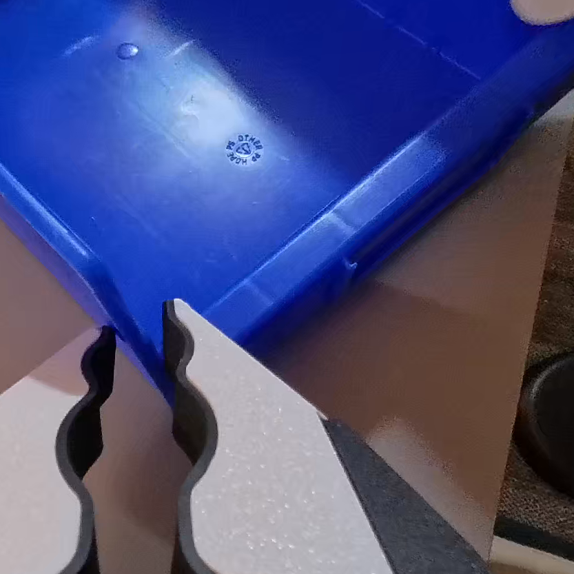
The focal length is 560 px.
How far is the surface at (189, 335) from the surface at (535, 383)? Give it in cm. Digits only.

96.2

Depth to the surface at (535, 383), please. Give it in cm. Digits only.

98.6

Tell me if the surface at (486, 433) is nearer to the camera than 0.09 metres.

no

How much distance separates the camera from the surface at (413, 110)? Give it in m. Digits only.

0.260

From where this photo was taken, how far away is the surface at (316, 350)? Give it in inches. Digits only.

8.1

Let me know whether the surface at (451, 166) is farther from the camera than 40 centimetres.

no

